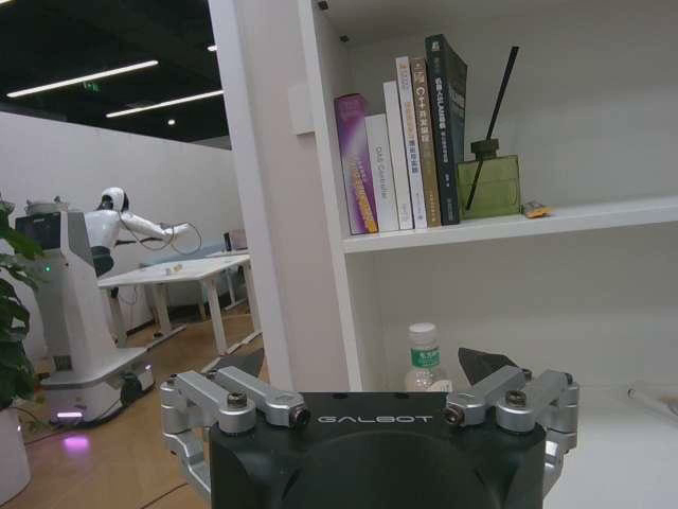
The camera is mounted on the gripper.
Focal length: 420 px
Q: quick check: point (126, 292) or point (569, 312) closer to cam?
A: point (569, 312)
Q: Find the depth of point (630, 87).
A: 67.8 cm
Q: What's the camera's distance to point (41, 422)?
A: 255.5 cm
Q: Are the camera and point (55, 73) separated by more than 400 cm?
A: yes
